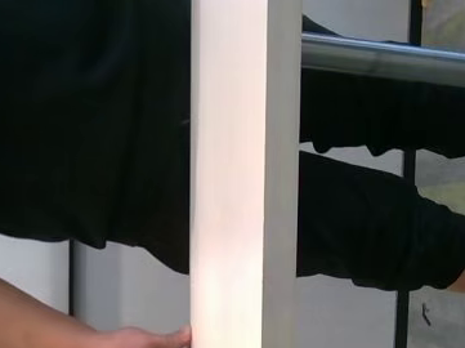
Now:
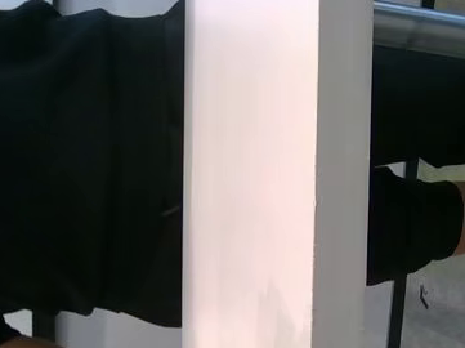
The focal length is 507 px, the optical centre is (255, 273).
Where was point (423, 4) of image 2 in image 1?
[409, 40]
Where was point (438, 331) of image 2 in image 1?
[441, 347]
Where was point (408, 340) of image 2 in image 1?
out of view
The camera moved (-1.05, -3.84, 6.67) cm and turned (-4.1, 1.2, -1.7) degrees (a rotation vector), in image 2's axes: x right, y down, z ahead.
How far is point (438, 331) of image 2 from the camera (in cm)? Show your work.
Match in image 1: (441, 347)
Lens distortion: small
With the camera's turn undone = (441, 347) rotated by (4.1, -1.2, 1.7) degrees = (426, 315)
Disparity in y = 315 - 331 = -16 px
Pixels from centre = 315 - 273 = 42 px
Depth = (focal length * move down - pixels from centre * move ahead) / disparity = (507 * (-3.84) - 42 * 6.67) / (-16) = (-1946.88 - 280.14) / (-16) = -2227.02 / (-16) = 139.2 cm
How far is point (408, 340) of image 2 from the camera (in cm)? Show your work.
Match in image 1: out of view, so can't triangulate
Depth: about 151.7 cm
